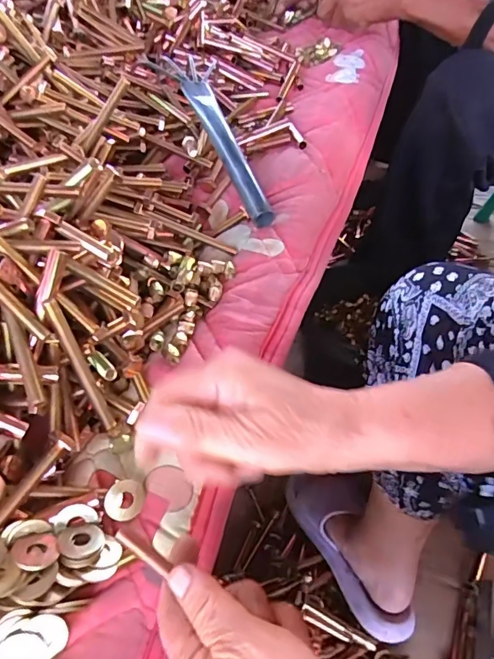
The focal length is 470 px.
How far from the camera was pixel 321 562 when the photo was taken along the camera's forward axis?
64.1cm

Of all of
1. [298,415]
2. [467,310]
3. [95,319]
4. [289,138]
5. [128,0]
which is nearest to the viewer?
[298,415]

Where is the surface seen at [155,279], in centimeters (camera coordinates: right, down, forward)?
(-8.1, -4.4, 41.4)

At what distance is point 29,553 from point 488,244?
45.73 inches

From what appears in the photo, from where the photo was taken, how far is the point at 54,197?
0.365m

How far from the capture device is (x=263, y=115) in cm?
61.8

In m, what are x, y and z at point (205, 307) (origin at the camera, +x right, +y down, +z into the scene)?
(-0.037, -0.019, 0.416)

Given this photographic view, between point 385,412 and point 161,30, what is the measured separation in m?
0.700

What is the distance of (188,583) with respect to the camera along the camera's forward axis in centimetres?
22.0

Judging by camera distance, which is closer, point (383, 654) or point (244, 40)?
point (383, 654)

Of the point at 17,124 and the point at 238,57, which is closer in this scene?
the point at 17,124

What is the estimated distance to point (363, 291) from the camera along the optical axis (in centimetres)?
88.0

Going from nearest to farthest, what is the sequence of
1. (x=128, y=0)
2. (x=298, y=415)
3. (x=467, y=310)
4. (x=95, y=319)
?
(x=298, y=415) < (x=95, y=319) < (x=467, y=310) < (x=128, y=0)

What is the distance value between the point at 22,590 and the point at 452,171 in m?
0.692

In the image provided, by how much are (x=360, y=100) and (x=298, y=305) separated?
1.386 feet

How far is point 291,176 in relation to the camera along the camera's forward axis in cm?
52.3

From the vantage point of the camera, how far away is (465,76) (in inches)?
23.67

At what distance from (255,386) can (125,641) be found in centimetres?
15.6

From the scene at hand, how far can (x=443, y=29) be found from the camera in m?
0.647

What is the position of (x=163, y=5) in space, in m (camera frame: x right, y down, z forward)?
(-0.122, -0.472, 0.691)

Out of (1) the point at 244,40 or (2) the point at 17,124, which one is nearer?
(2) the point at 17,124

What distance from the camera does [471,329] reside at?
1.329ft

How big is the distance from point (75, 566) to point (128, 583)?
3.3 centimetres
